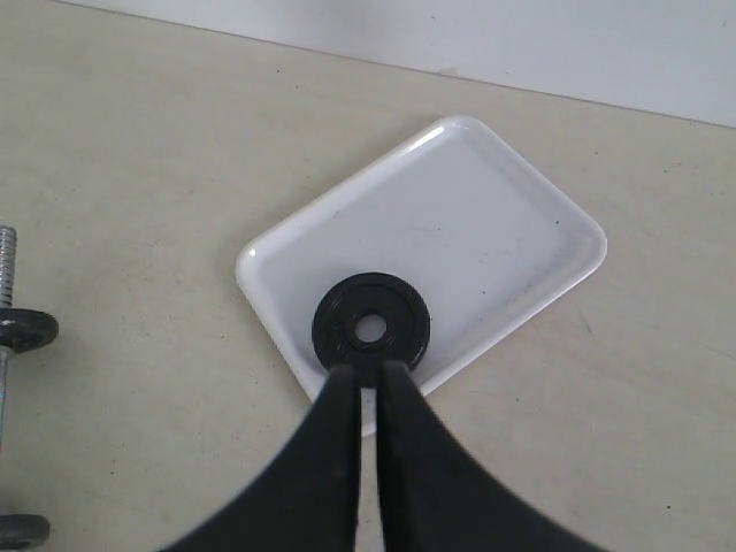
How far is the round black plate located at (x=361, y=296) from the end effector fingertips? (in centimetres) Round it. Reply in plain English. Approximately 34 cm.
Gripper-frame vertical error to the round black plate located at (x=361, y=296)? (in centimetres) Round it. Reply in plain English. Move 12 cm down.
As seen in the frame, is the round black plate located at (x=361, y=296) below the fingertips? No.
